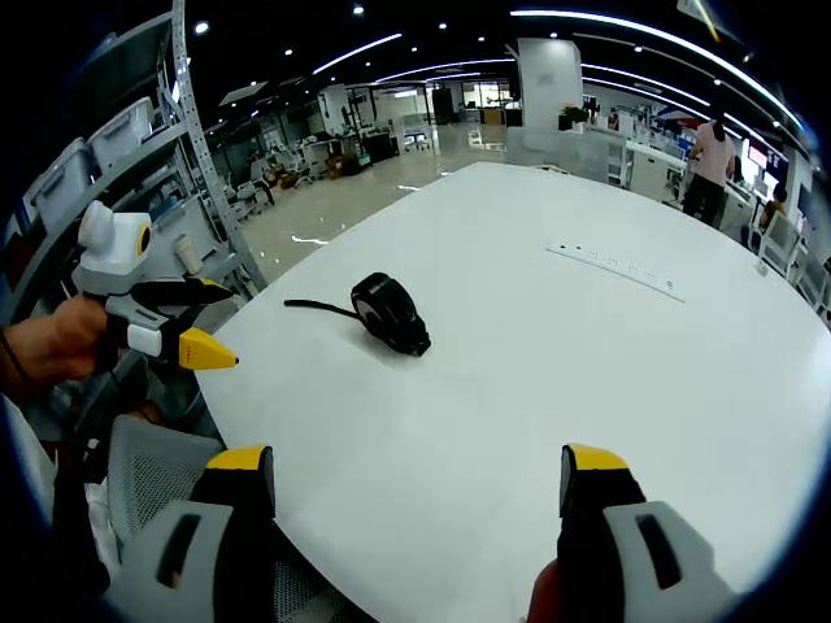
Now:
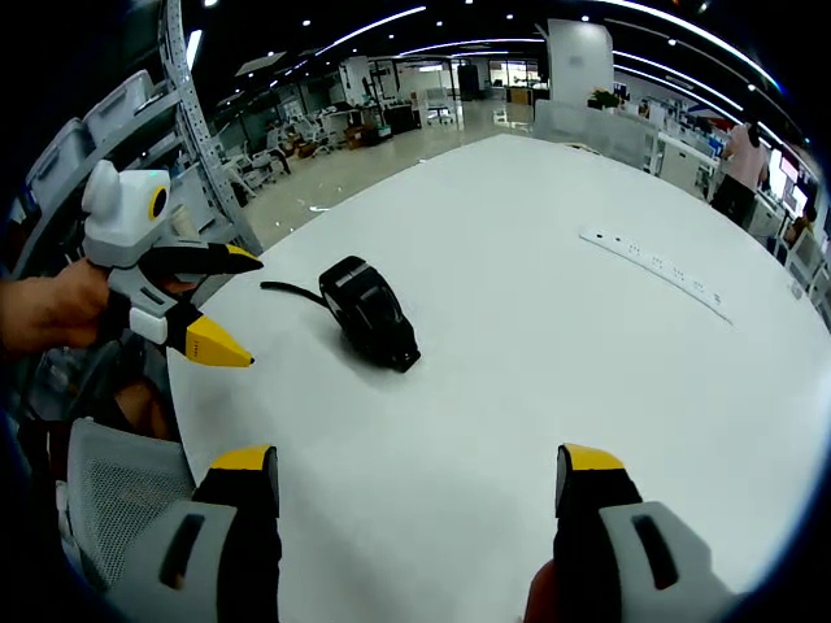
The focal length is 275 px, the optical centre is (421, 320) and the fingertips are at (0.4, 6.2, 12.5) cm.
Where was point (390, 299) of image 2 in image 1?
[408, 301]
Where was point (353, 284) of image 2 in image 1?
[382, 291]
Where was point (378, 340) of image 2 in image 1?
[399, 334]
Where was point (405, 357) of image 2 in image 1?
[420, 344]
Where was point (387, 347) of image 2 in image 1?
[405, 339]
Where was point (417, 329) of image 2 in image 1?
[427, 324]
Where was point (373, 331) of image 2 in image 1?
[397, 324]
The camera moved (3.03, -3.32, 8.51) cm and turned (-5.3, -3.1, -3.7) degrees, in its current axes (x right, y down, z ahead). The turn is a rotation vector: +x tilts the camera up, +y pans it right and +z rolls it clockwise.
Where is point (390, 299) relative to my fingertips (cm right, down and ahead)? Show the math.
Match in image 1: (408, 301)
Lens distortion: small
Corrected for the turn = (408, 301) rotated by (5.3, 3.1, 3.7) degrees = (425, 275)
Parallax in x = 425 - 390 = 35 px
Pixels from centre = 425 - 421 = 4 px
Depth = (focal length × move right - pixels from centre × move ahead) / parallax = (275 × 3.03 - 4 × 8.51) / 35 = (833.25 - 34.04) / 35 = 799.21 / 35 = 22.8 cm
Right of the camera = (x - centre x) × depth / focal length = (390 - 421) × 22.8 / 275 = -2.6 cm
Down from the camera = (y - centre y) × depth / focal length = (299 - 320) × 22.8 / 275 = -1.7 cm
Offset = (right, down, depth) - fingertips = (-2.6, -1.7, 22.8) - (0.4, 6.2, 12.5) = (-3.0, -7.9, 10.3) cm
Between the fingers? no
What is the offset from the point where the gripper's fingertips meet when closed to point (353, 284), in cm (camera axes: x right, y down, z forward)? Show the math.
Match in image 1: (382, 291)
Lens distortion: small
Corrected for the turn = (382, 291) rotated by (5.3, 3.1, 3.7) degrees = (399, 263)
Parallax in x = 399 - 353 = 46 px
Pixels from centre = 399 - 421 = -22 px
Depth = (focal length × move right - pixels from centre × move ahead) / parallax = (275 × 3.03 - (-22) × 8.51) / 46 = (833.25 - (-187.22)) / 46 = 1020.47 / 46 = 22.2 cm
Right of the camera = (x - centre x) × depth / focal length = (353 - 421) × 22.2 / 275 = -5.5 cm
Down from the camera = (y - centre y) × depth / focal length = (284 - 320) × 22.2 / 275 = -2.9 cm
Offset = (right, down, depth) - fingertips = (-5.5, -2.9, 22.2) - (0.4, 6.2, 12.5) = (-5.9, -9.1, 9.7) cm
Between the fingers? no
